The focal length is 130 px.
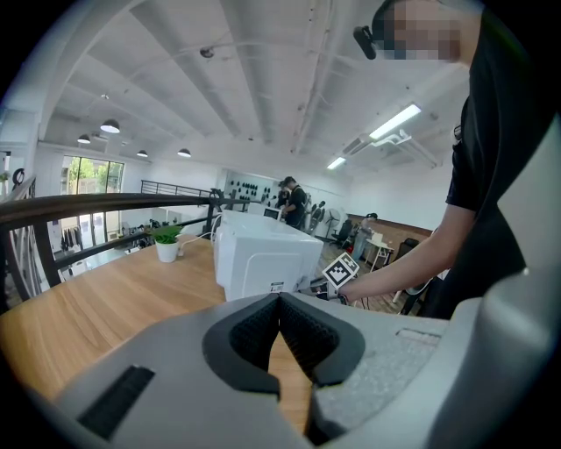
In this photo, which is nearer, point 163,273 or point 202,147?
point 163,273

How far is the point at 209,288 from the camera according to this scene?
445mm

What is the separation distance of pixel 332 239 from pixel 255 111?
17.043ft

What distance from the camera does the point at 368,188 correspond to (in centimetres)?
412.6

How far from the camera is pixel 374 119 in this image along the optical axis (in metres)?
2.057

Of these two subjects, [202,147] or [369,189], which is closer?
[369,189]

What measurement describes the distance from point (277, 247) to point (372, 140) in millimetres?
3088

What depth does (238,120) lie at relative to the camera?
3748 millimetres

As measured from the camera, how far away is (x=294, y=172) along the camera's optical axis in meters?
5.113

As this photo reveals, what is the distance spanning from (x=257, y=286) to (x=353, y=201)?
5601mm

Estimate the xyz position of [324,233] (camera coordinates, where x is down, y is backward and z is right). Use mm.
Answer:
(294, -5428, 1892)

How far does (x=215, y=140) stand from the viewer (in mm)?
4779

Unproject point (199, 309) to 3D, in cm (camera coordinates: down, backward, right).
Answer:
(25.5, -33.6, -24.8)

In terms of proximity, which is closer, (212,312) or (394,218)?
(212,312)

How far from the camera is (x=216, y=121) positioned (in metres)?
3.810

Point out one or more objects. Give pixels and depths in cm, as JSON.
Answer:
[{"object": "microwave", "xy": [263, 260], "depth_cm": 35.2}]

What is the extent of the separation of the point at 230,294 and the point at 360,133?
4.210 m

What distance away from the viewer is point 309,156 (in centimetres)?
498.1
